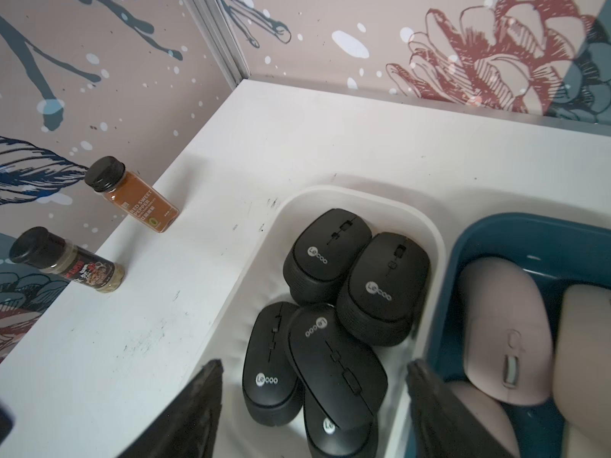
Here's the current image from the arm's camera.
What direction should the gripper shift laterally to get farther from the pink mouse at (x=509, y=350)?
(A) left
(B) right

(A) left

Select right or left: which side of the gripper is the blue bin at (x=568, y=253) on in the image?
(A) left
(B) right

(B) right

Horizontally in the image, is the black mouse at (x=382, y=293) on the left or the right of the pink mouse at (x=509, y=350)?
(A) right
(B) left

(B) left

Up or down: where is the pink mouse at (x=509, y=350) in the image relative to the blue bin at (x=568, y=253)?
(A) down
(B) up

(A) down

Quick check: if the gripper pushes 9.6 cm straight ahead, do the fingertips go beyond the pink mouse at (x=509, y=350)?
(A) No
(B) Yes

(B) Yes

